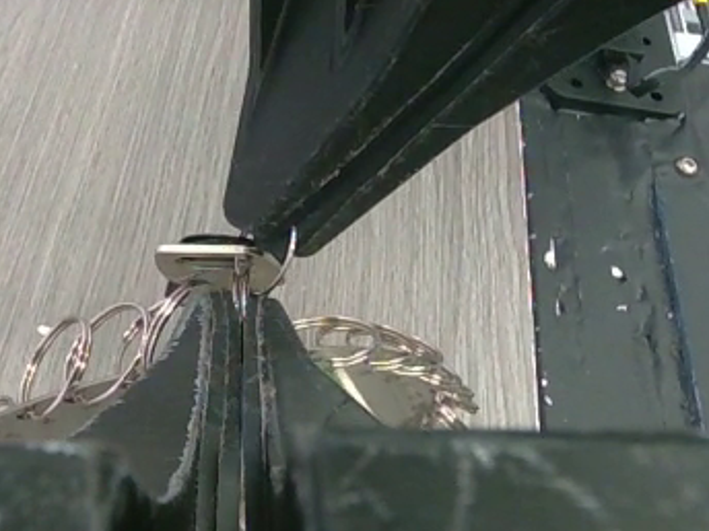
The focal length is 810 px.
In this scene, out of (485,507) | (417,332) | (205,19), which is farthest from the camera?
(205,19)

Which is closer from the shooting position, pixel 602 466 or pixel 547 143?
pixel 602 466

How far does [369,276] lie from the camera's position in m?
0.335

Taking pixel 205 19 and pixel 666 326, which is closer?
pixel 666 326

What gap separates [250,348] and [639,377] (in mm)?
254

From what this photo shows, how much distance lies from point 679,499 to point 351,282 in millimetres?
297

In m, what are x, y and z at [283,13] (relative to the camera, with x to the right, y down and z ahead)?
(-0.012, -0.043, 0.136)

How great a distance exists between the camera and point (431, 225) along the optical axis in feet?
1.164

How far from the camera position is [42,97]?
1.163 ft

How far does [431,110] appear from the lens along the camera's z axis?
11.9 centimetres

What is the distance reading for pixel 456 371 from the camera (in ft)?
1.047

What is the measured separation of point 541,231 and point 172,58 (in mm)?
190

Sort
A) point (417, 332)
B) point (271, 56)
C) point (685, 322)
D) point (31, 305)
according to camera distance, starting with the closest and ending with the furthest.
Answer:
1. point (271, 56)
2. point (31, 305)
3. point (417, 332)
4. point (685, 322)

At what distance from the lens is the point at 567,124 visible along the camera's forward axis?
0.401 m

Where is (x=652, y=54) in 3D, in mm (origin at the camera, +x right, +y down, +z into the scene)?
(153, -110, 430)

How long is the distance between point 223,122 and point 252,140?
0.776 feet

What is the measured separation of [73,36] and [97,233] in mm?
119

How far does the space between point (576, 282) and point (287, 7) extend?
24.5cm

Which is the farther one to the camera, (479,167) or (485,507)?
(479,167)

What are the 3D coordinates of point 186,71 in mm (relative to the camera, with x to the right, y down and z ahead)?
(-81, -94, 379)

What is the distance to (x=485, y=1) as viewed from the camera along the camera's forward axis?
0.343 ft

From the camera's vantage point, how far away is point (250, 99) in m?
0.137

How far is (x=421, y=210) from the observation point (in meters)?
0.358
